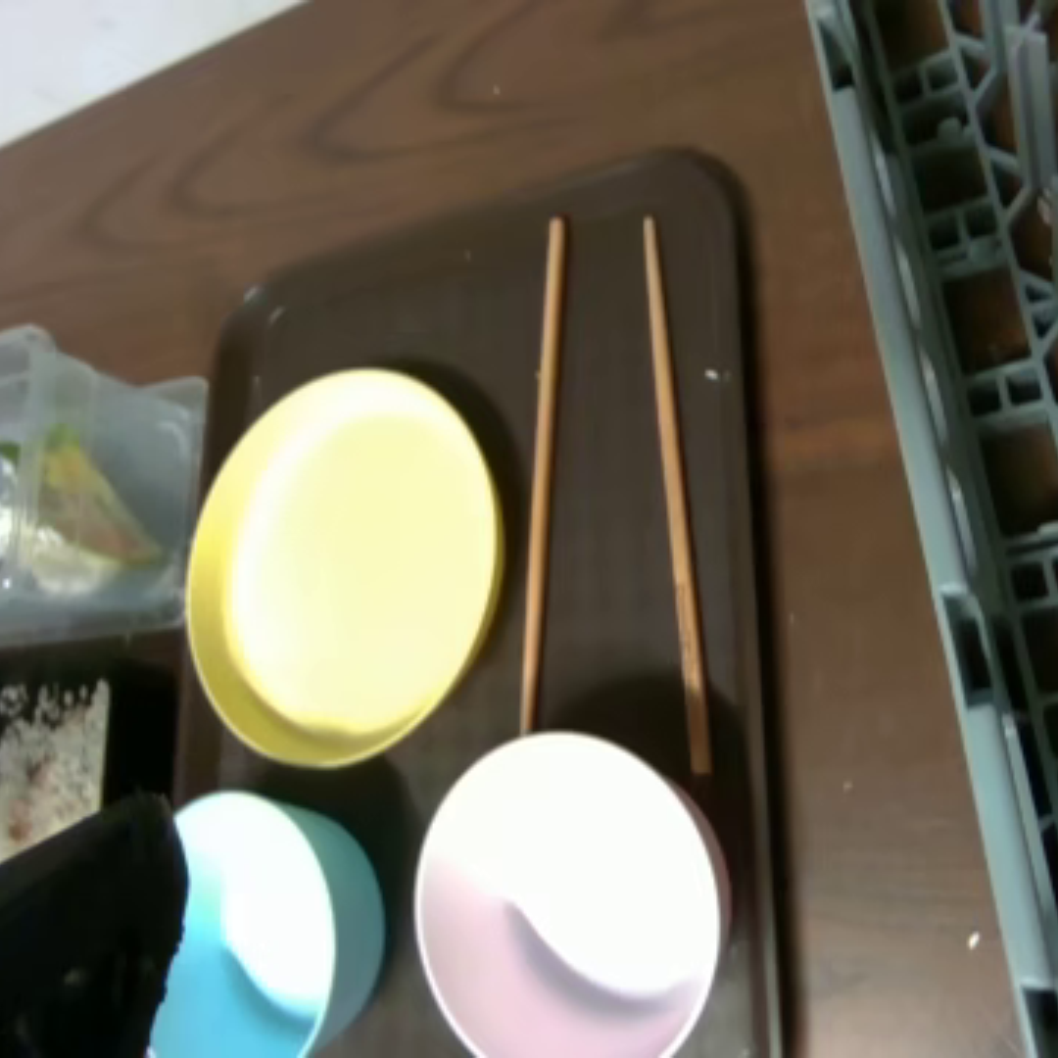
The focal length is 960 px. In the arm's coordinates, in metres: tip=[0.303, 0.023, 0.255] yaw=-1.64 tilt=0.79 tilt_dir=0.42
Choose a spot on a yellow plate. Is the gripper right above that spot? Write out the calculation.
Yellow plate: at (345, 542)
Going straight down, the gripper lands at: (967, 802)
Error right in the image: about -0.276 m
Error up in the image: about 0.115 m
Image right, in the arm's axes = (cos(yaw), sin(yaw)) = (cos(-1.64), sin(-1.64)) = (-0.069, -0.998)
Image up, in the arm's axes = (-sin(yaw), cos(yaw)) = (0.998, -0.069)
Move = error right * image right + error up * image up = -0.276 * (-0.069, -0.998) + 0.115 * (0.998, -0.069) = (0.134, 0.268) m
New position = tip + move = (0.303, 0.023) + (0.134, 0.268) = (0.437, 0.291) m
Length of the move = sqrt(0.134^2 + 0.268^2) = 0.300 m
Lined up (within 0.02 m)? 0.300 >= 0.02, so no
